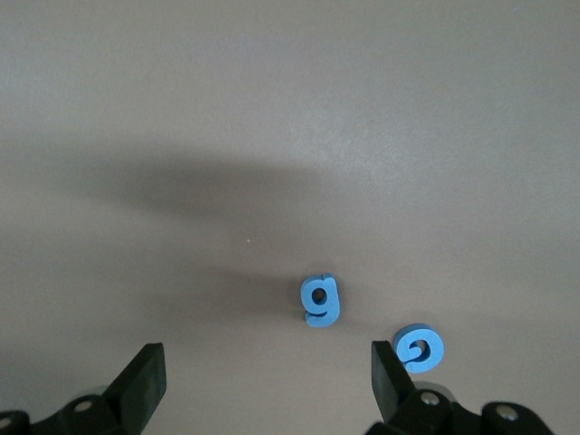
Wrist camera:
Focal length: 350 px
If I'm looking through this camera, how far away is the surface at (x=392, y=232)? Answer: 225 mm
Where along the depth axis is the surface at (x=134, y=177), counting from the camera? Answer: 216 mm
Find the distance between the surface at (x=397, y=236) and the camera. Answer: 226 mm
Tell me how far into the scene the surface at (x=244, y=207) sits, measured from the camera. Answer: 221 mm
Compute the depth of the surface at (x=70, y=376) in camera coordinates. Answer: 238 mm
